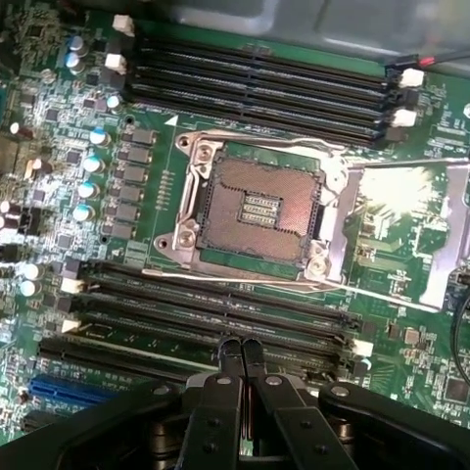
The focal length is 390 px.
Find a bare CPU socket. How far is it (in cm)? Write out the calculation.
Position in the image: (256, 209)
Endpoints: (205, 200), (315, 220)
Apparent size = √((315 - 205)² + (220 - 200)²) = 112 px
Actual size ≈ 5.9 cm
Depth = focal length × actual size / apparent size = 390 × 5.9 / 112 = 20.5 cm
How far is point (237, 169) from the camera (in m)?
0.20
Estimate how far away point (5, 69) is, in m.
0.20
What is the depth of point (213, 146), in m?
0.20
